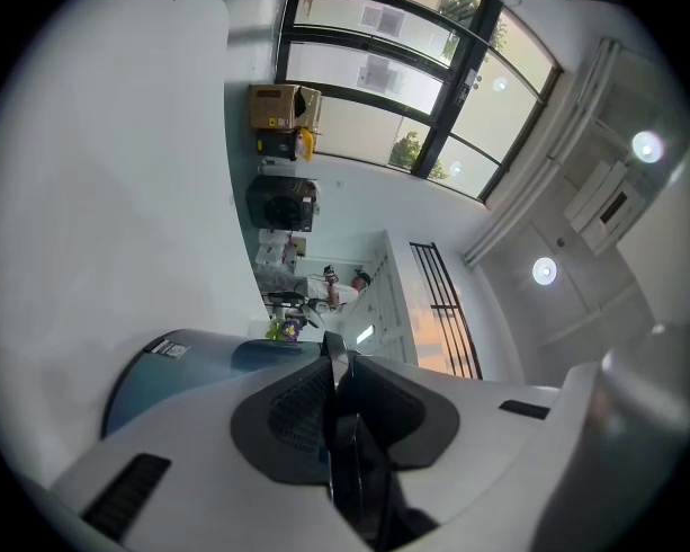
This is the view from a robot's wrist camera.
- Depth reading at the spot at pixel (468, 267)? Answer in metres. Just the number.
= 3.73
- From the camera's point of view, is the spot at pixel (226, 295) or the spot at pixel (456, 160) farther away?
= spot at pixel (456, 160)
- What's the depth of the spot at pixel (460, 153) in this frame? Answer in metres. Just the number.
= 2.27
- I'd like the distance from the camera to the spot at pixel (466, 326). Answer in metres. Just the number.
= 2.62
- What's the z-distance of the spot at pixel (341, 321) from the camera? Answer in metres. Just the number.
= 6.72
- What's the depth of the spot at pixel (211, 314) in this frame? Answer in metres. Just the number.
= 0.25
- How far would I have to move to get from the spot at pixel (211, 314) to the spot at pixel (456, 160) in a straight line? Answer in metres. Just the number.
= 3.76
